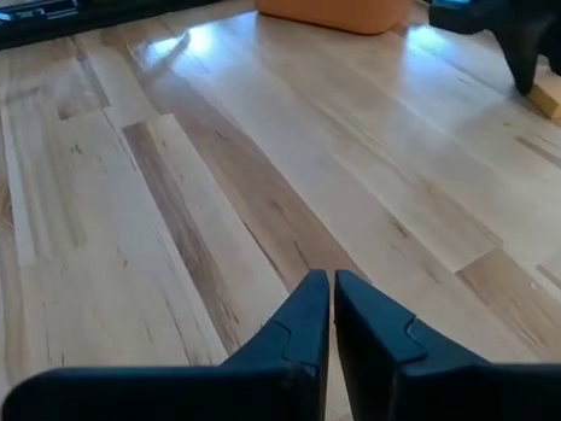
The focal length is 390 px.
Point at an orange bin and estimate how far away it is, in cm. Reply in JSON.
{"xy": [367, 17], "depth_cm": 43.0}
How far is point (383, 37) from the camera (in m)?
0.434
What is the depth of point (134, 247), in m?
0.241
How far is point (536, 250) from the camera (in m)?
0.236
